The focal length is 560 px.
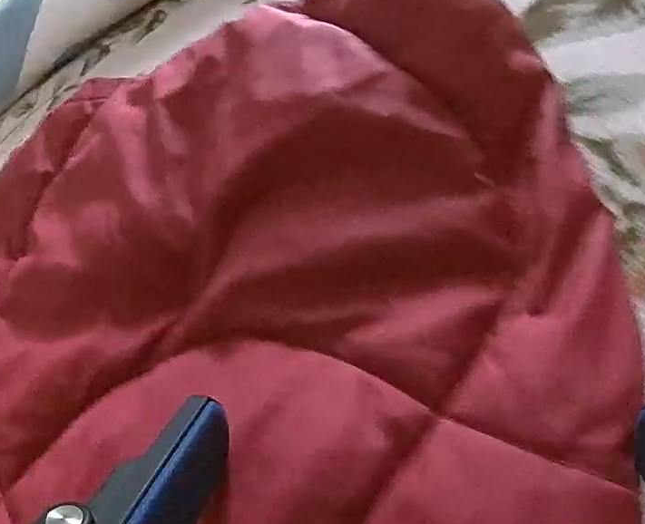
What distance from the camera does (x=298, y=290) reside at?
0.150m

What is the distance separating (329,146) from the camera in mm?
158

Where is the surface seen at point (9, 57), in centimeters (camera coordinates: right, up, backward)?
(-46.7, 28.4, -68.2)

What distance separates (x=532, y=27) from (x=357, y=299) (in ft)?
0.670

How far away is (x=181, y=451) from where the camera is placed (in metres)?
0.104

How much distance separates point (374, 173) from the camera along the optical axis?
156 mm

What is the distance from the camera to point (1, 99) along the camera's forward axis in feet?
2.374

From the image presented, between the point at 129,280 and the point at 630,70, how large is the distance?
8.96 inches

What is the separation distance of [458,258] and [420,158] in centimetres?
3.2

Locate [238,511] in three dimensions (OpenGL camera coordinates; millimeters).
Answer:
(-21, -57, -119)

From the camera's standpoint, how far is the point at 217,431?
120mm

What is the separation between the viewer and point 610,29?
23.7 centimetres

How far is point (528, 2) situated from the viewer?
0.276 m

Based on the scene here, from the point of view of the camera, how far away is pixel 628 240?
18.1 cm

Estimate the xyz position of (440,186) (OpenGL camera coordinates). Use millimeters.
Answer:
(32, 21, -150)
